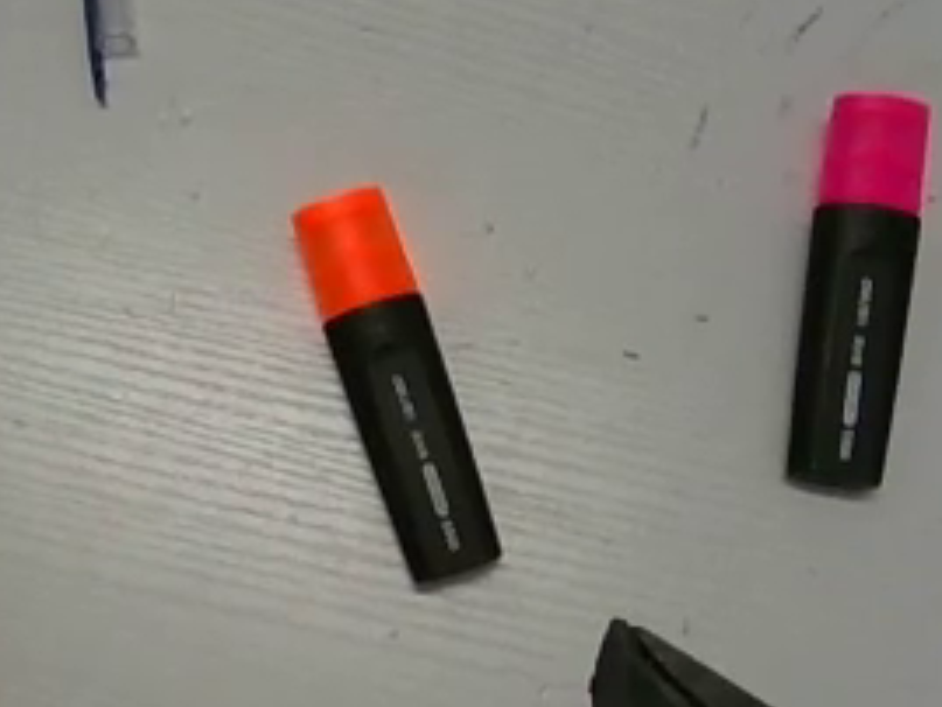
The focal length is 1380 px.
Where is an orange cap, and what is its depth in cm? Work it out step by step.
Pixel: (351, 253)
Edges: (334, 196), (370, 302)
Apparent span = sqrt((370 - 334)^2 + (302 - 196)^2) = 112 px
Real span ≈ 3.1 cm
Distance from the camera = focal length * real span / apparent span = 1380 * 3.1 / 112 = 38.2 cm
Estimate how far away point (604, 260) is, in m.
0.37
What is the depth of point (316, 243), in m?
0.36
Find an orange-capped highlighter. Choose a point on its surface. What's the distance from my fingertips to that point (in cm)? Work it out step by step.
Where the fingertips would meet: pixel (229, 657), depth ≈ 14.9 cm
Orange-capped highlighter: pixel (383, 344), depth ≈ 35.6 cm
Forward = object depth - fingertip depth = 35.6 - 14.9 = 20.7 cm
Right of the fingertips ≈ 3.1 cm
Down from the fingertips ≈ -5.8 cm
Straight-line distance = sqrt(forward^2 + right^2 + down^2) = sqrt(20.7^2 + 3.1^2 + (-5.8)^2) = 21.7 cm
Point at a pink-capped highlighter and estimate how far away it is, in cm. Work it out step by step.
Pixel: (873, 148)
Edges: (835, 489), (881, 96)
Apparent span = sqrt((881 - 835)^2 + (489 - 96)^2) = 396 px
Real span ≈ 10.6 cm
Distance from the camera = focal length * real span / apparent span = 1380 * 10.6 / 396 = 36.9 cm
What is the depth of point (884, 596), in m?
0.35
